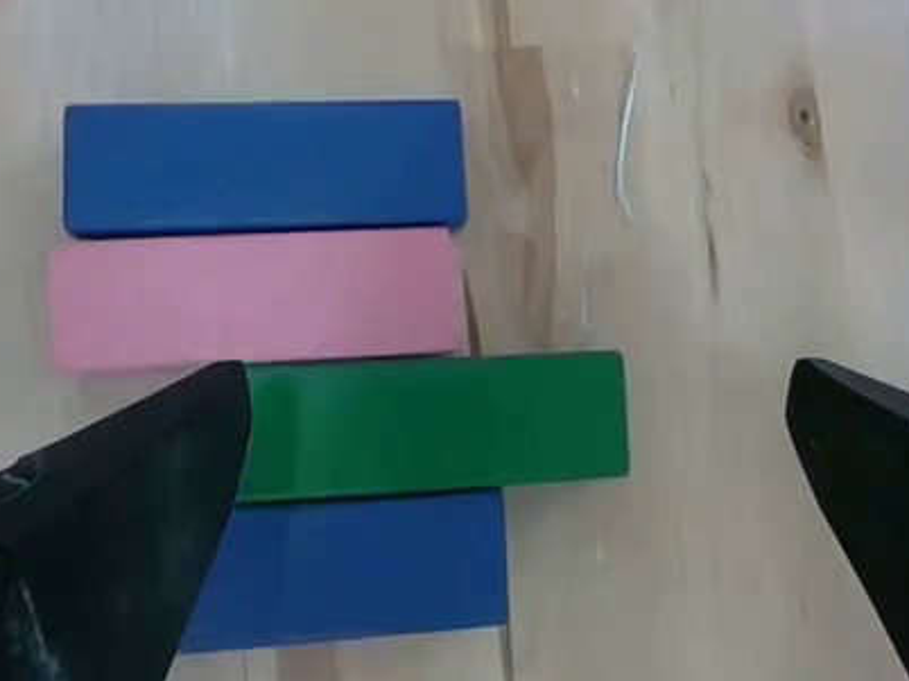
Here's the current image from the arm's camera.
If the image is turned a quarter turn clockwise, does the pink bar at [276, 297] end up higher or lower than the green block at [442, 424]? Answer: higher
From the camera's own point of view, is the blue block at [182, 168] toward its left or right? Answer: left
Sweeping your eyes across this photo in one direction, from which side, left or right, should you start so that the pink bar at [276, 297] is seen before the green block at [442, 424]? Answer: left
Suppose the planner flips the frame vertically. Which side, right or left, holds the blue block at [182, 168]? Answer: left
